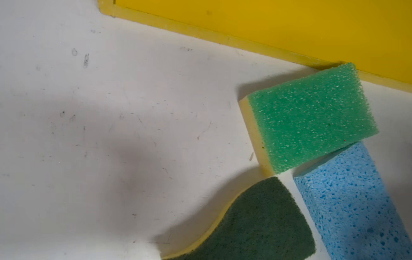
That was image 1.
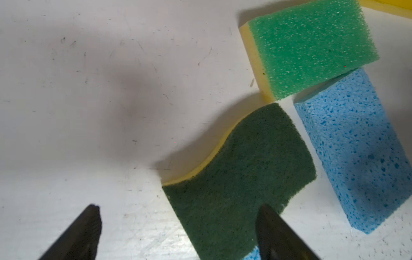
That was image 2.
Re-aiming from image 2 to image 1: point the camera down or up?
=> Up
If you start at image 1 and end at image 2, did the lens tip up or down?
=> Down
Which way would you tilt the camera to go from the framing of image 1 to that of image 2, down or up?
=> Down
